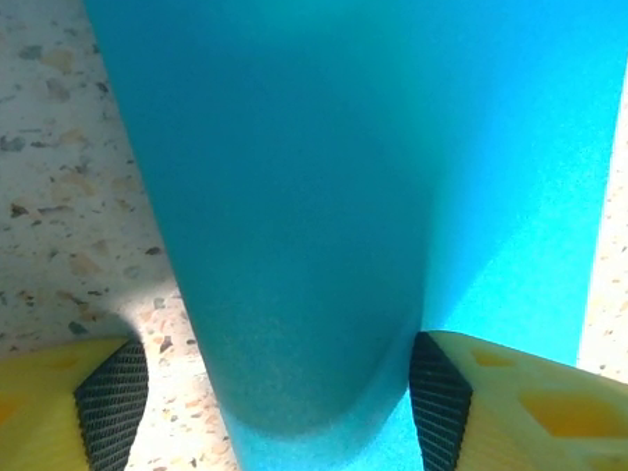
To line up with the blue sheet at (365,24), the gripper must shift right.
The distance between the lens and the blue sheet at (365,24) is 7.8 cm.
